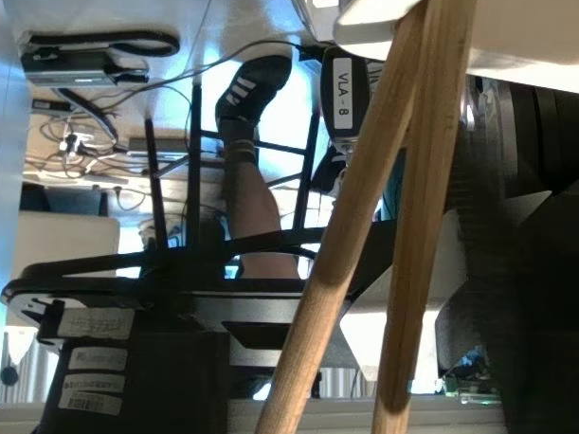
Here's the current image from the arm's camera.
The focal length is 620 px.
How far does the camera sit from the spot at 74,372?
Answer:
The camera is separated from the spot at 74,372 by 0.385 metres.
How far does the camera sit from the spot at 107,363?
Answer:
The camera is separated from the spot at 107,363 by 0.384 metres.
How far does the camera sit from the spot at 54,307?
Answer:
The camera is separated from the spot at 54,307 by 0.407 metres.
